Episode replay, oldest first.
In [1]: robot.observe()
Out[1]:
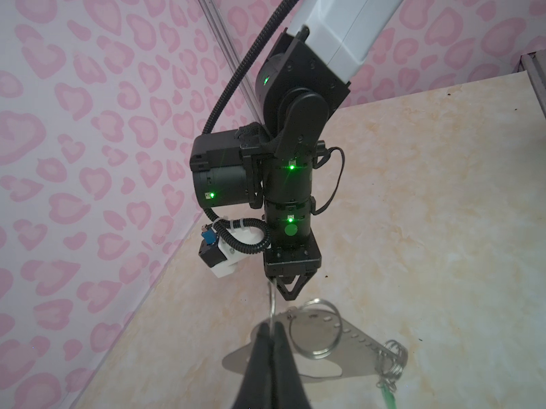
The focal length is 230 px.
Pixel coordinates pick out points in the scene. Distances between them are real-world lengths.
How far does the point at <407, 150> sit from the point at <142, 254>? 25.7 inches
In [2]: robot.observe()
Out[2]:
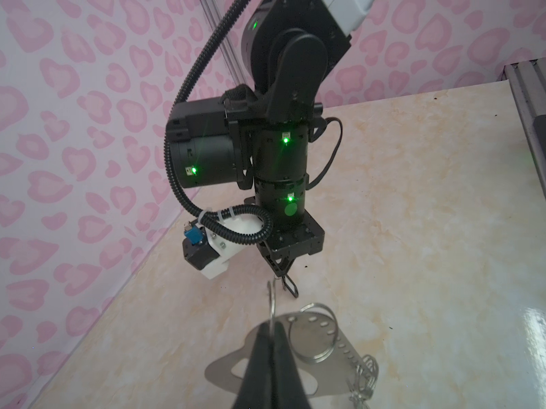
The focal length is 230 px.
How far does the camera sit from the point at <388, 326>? 11.5 inches
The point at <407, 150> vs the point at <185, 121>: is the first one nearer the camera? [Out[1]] yes
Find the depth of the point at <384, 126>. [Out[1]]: 22.7 inches
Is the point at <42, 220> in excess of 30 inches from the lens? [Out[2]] no
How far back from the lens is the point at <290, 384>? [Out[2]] 2.5 inches
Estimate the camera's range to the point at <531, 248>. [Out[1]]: 11.8 inches
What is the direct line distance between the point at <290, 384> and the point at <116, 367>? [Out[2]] 18.9 inches
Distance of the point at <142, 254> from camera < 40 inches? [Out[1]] yes
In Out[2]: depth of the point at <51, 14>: 16.8 inches
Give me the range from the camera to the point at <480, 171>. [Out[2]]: 15.5 inches
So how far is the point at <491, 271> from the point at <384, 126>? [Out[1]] 15.0 inches
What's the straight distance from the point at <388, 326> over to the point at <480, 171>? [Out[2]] 11.9 inches
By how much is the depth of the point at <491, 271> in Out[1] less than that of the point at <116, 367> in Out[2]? 3.6 inches
